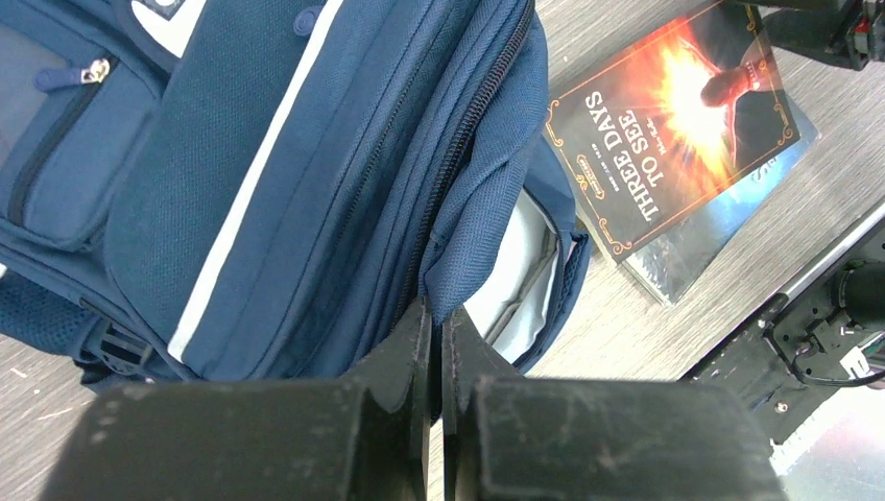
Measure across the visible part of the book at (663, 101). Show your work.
Physical size ≈ 14.4 cm
Opposite edges: (631, 46), (717, 195)
Apparent size = √((717 − 631)² + (195 − 46)²) = 172 px
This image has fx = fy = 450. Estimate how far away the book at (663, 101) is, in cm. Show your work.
Distance = focal length × physical size ÷ apparent size = 450 × 14.4 ÷ 172 = 37.7 cm
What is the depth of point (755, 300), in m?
0.421
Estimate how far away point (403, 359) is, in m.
0.092
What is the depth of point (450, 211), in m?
0.140
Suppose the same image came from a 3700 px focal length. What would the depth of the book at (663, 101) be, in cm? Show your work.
Distance = focal length × physical size ÷ apparent size = 3700 × 14.4 ÷ 172 = 309.8 cm
